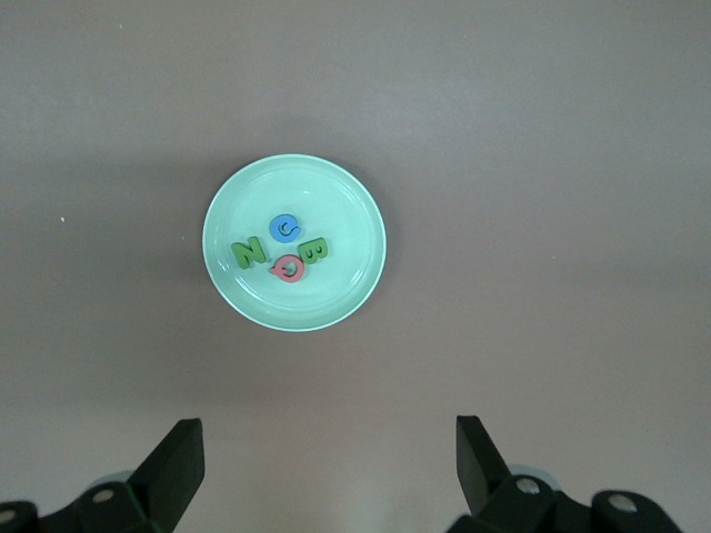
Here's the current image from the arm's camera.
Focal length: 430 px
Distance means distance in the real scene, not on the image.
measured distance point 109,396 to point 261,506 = 25.3 centimetres
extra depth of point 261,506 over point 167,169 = 13.1 centimetres
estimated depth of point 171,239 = 48.2 centimetres
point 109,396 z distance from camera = 53.3 centimetres
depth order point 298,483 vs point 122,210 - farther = point 298,483
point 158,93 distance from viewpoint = 43.9 centimetres
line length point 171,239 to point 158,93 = 15.3 centimetres
